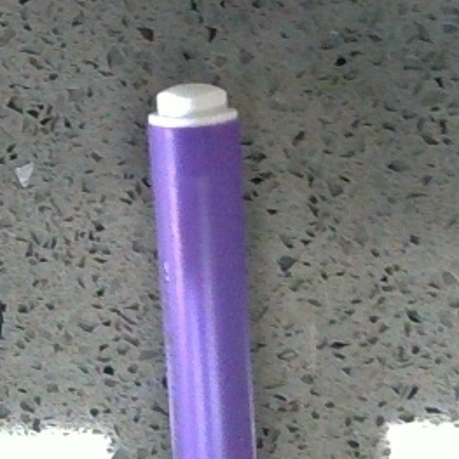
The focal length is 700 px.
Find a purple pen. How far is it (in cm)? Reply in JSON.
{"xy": [205, 313], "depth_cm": 12.3}
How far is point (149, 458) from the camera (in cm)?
14.0
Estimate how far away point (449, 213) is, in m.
0.128
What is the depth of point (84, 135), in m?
0.130
